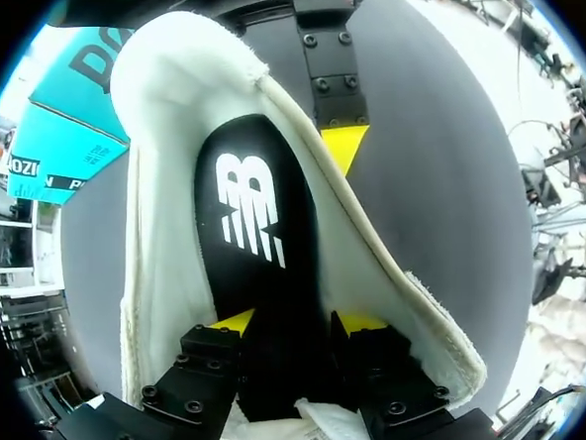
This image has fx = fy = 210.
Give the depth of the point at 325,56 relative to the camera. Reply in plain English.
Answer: Close to 6.3 centimetres.
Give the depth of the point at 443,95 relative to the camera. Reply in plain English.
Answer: Close to 12.9 centimetres.
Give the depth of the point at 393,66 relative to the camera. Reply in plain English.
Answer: Close to 13.9 centimetres.
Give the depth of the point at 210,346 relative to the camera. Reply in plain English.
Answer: Close to 6.6 centimetres.
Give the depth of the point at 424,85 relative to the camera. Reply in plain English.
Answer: Close to 13.3 centimetres.
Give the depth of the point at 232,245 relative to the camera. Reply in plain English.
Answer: Close to 11.2 centimetres.
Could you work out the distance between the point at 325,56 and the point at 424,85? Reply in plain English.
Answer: Somewhere around 14.0 centimetres.
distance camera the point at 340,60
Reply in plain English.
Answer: I'd say 6.4 centimetres.
